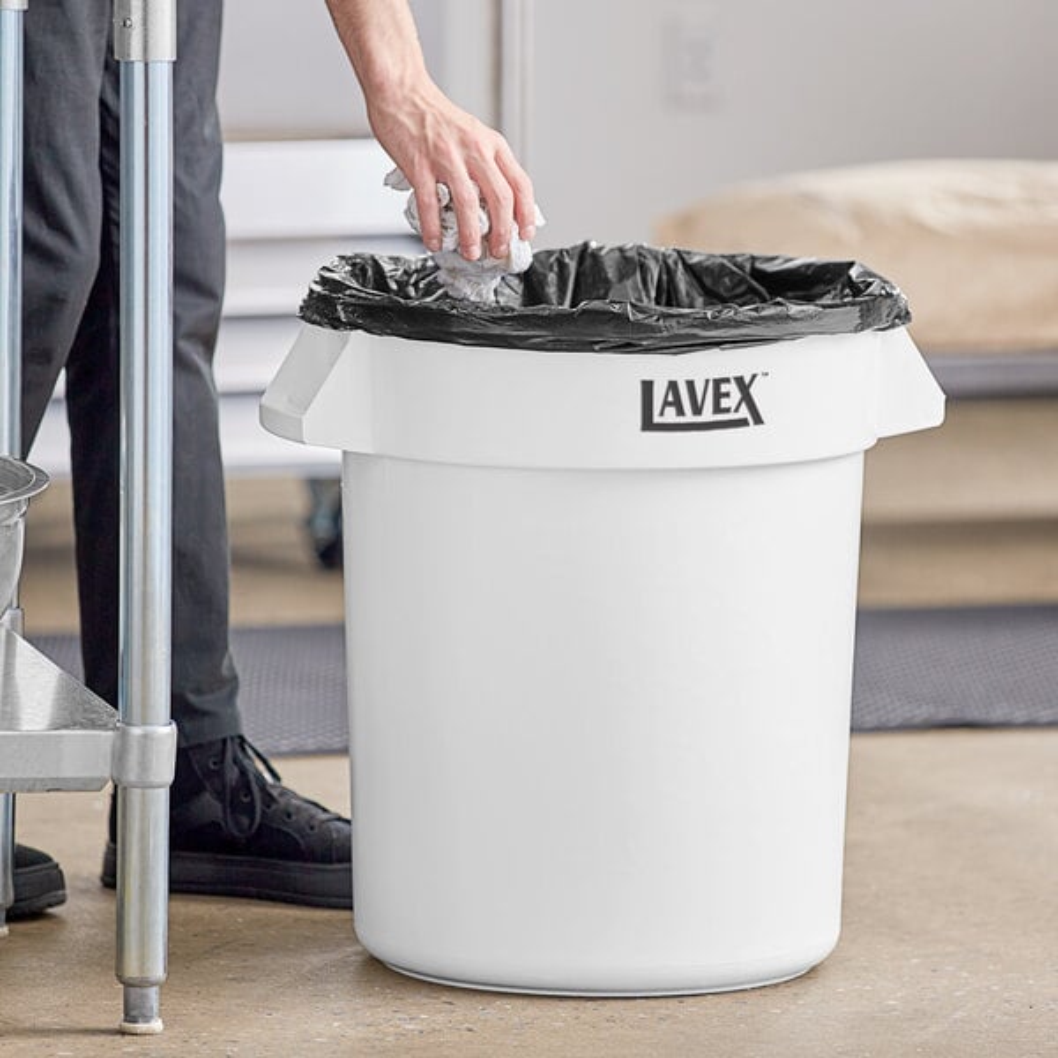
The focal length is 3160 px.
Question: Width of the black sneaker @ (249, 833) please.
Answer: 0.4 feet.

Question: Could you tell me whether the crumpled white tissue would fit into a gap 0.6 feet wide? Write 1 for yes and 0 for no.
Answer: 1

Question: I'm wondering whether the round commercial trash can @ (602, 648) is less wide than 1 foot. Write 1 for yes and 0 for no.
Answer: 0

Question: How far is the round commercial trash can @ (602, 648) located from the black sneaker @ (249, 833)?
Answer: 1.7 feet.

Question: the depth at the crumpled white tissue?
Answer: 9.0 feet.

